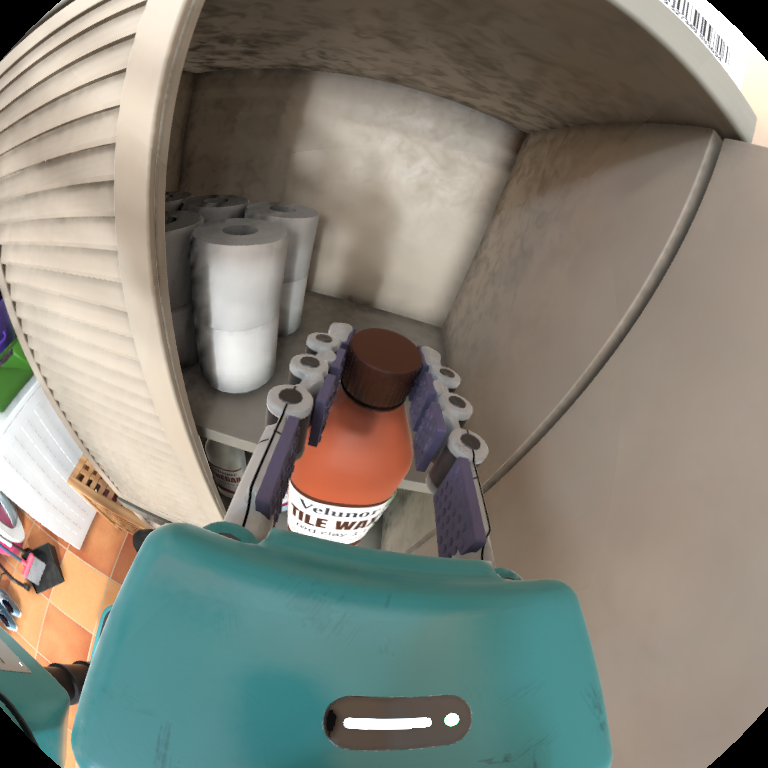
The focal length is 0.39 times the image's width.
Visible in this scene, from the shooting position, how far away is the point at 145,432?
27.5 centimetres

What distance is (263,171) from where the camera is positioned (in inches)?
17.19

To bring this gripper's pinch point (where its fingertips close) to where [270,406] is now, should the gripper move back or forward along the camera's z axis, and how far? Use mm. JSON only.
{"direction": "back", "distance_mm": 63}

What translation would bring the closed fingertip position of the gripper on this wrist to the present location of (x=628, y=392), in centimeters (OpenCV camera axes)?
(16.6, 1.3, 0.7)

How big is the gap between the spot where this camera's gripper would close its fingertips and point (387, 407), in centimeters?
1.9

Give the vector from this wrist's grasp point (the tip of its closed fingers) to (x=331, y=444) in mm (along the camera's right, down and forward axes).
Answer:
(-27, 40, 10)

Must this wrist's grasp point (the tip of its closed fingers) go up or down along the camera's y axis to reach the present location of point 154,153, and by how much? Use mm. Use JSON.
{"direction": "up", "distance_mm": 124}

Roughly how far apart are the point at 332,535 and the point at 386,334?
18.3cm

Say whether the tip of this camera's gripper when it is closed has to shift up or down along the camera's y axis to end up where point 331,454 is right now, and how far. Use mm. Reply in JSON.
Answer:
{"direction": "down", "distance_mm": 46}

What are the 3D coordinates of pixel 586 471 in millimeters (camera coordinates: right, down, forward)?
(146, 63, 178)

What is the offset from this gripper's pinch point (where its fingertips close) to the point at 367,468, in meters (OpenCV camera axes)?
(-0.008, 0.055, 0.018)

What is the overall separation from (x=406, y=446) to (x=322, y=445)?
49mm

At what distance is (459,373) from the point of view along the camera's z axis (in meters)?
0.478

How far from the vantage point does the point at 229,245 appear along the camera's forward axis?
0.232m

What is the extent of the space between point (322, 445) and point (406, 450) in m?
0.050

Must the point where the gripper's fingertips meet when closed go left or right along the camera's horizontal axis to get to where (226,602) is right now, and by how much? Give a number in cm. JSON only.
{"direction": "left", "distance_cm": 1.9}

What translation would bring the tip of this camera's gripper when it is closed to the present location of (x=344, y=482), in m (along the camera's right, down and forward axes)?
(-0.022, 0.065, 0.023)

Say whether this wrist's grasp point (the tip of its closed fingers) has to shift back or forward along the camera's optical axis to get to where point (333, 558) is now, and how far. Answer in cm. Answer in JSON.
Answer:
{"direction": "back", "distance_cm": 10.6}

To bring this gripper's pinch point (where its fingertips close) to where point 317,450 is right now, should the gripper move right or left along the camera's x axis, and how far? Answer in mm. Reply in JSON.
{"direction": "left", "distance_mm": 35}

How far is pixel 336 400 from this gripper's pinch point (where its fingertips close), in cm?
2.8
